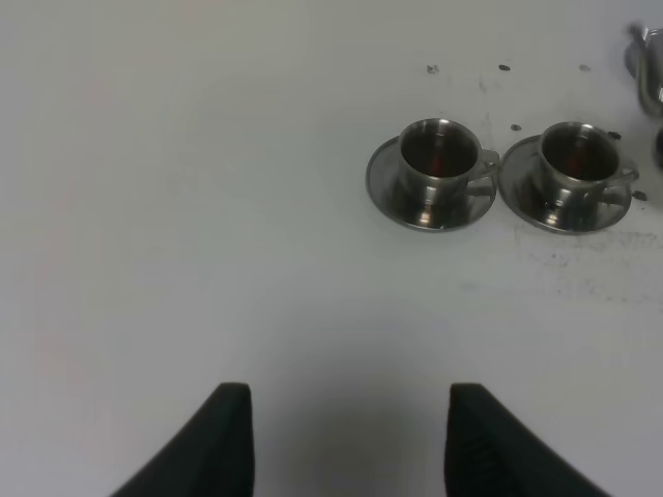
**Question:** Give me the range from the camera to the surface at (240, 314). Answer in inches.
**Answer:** Roughly 15.2 inches.

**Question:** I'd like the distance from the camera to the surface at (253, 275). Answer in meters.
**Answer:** Roughly 0.401 meters.

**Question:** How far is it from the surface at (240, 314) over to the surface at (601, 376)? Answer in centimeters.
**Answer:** Roughly 21.6 centimeters.

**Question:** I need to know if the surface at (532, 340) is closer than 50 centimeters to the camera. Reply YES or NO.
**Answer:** YES.

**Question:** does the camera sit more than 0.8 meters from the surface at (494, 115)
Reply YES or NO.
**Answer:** NO.

